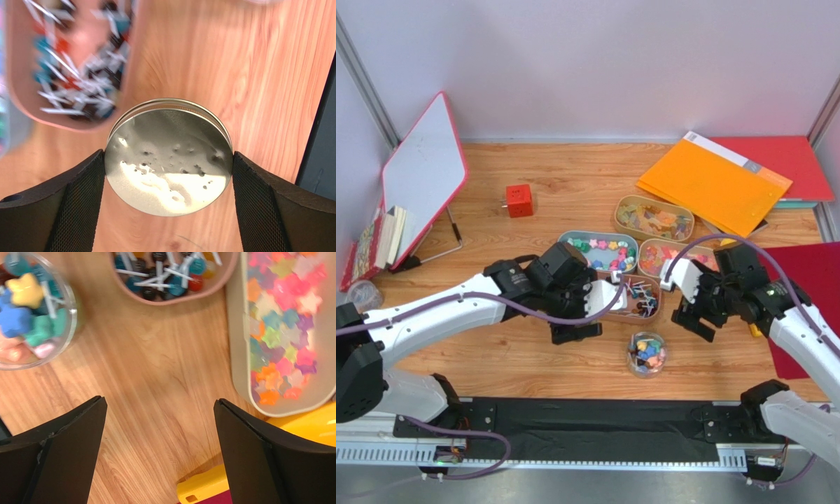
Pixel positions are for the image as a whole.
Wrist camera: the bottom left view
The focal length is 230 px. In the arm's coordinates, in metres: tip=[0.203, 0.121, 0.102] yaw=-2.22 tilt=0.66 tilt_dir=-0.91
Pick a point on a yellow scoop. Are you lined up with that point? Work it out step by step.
Yellow scoop: at (328, 420)
Going straight down, the gripper lands at: (143, 372)
Offset right in the image ≈ 0.187 m
Offset up in the image ≈ -0.049 m
Image right, in the arm's axes = (cos(yaw), sin(yaw)) = (cos(-2.22), sin(-2.22)) = (-0.605, -0.797)
Image up, in the arm's axes = (-sin(yaw), cos(yaw)) = (0.797, -0.605)
Move = offset right × image right + offset up × image up = 0.187 × (-0.605, -0.797) + (-0.049) × (0.797, -0.605) = (-0.152, -0.119) m
Target = tip + move = (0.203, 0.121) + (-0.152, -0.119) = (0.051, 0.002) m
Distance to move = √((-0.152)² + (-0.119)²) = 0.193 m
Lined up (within 0.02 m)? 0.193 ≥ 0.02, so no
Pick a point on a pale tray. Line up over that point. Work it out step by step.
Pale tray: at (331, 357)
Going straight down, the gripper lands at: (143, 372)
Offset right in the image ≈ 0.190 m
Offset up in the image ≈ 0.016 m
Image right, in the arm's axes = (cos(yaw), sin(yaw)) = (cos(-2.22), sin(-2.22)) = (-0.605, -0.797)
Image up, in the arm's axes = (-sin(yaw), cos(yaw)) = (0.797, -0.605)
Move = offset right × image right + offset up × image up = 0.190 × (-0.605, -0.797) + 0.016 × (0.797, -0.605) = (-0.102, -0.161) m
Target = tip + move = (0.203, 0.121) + (-0.102, -0.161) = (0.101, -0.040) m
Distance to move = √((-0.102)² + (-0.161)²) = 0.191 m
Lined up already (within 0.02 m)? 0.191 ≥ 0.02, so no
